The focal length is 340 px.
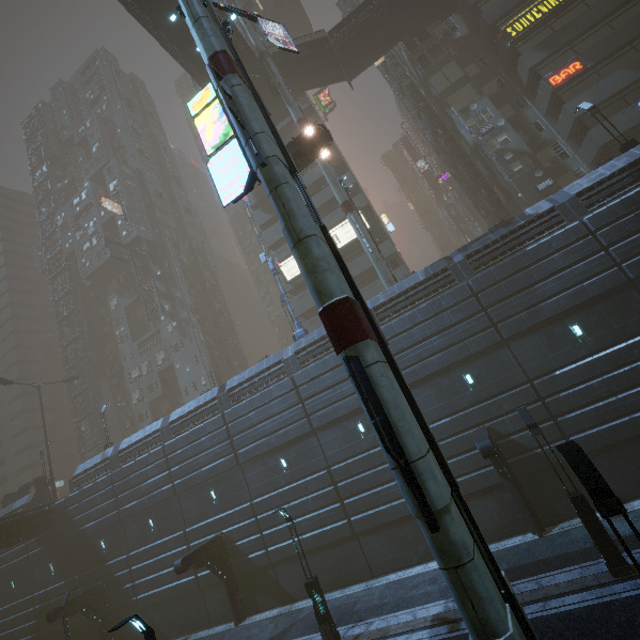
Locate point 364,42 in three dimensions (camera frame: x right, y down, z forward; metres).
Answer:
(4.23, -26.19, 31.58)

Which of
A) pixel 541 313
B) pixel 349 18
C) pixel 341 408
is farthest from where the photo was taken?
pixel 349 18

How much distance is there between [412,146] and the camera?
5609cm

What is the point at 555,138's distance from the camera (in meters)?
29.0

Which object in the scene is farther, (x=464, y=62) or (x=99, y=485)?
(x=464, y=62)

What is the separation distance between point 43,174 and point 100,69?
21822mm

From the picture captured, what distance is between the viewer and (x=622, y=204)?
1618 cm

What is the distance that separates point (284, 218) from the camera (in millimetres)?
8593

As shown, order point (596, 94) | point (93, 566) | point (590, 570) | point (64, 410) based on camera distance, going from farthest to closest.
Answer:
1. point (64, 410)
2. point (93, 566)
3. point (596, 94)
4. point (590, 570)

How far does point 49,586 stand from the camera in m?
29.4

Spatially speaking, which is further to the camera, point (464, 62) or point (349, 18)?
point (464, 62)

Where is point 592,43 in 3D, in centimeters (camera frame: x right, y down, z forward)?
(2148, -2183, 2633)

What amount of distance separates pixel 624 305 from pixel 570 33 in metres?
25.4

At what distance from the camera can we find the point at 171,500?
2512 centimetres

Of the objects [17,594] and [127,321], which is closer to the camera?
[17,594]

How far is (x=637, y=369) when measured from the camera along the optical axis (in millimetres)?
15248

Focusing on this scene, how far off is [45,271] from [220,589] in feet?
198

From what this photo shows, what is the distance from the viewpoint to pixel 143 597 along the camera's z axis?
974 inches

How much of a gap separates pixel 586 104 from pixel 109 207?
56.6 m

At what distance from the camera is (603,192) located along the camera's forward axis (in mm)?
16909

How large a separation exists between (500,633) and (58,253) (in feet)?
228

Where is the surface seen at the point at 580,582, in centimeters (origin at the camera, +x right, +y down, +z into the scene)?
(878, 884, 1169)

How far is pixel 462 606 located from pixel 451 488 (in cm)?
186
